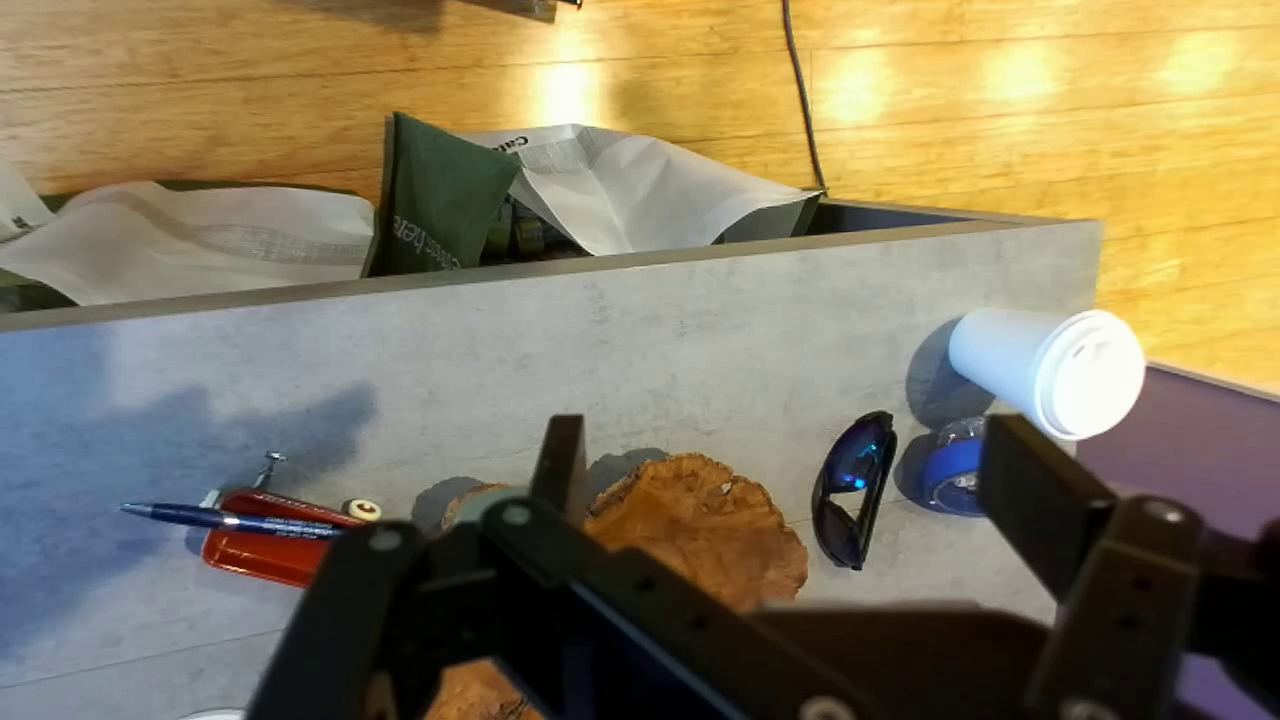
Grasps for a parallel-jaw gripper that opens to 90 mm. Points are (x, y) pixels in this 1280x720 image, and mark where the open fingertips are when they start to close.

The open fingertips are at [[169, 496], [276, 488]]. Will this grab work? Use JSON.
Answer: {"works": false, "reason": "too_narrow"}

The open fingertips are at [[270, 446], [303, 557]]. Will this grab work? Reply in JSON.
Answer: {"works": true}

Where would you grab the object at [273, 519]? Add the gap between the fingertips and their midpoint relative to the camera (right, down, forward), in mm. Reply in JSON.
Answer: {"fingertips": [[223, 538], [303, 456]], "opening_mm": 69, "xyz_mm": [-232, 81, 448]}

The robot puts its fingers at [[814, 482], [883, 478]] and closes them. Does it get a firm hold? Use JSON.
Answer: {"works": true}

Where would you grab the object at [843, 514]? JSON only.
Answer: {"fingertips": [[800, 476], [887, 498]]}

